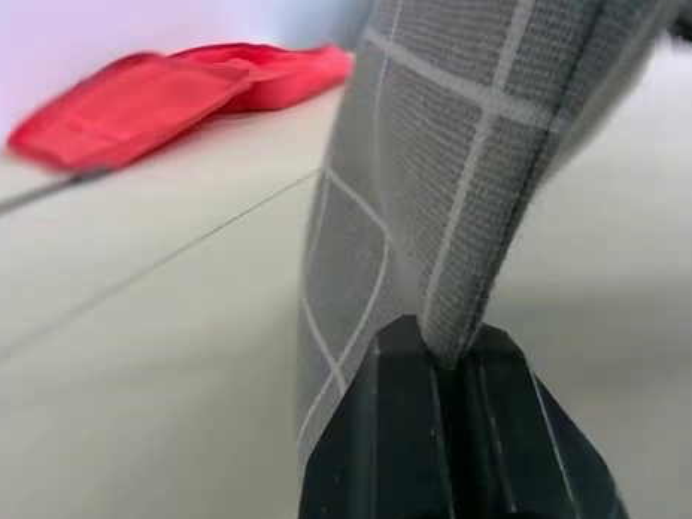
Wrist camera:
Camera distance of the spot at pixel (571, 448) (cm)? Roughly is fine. 6 cm.
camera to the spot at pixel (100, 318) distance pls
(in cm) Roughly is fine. 29 cm.
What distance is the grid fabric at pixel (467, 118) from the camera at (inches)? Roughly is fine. 3 in.
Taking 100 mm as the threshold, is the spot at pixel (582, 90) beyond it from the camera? No.
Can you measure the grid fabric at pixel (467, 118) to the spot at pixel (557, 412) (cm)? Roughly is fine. 4 cm.
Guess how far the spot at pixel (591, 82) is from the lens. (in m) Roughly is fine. 0.06 m.
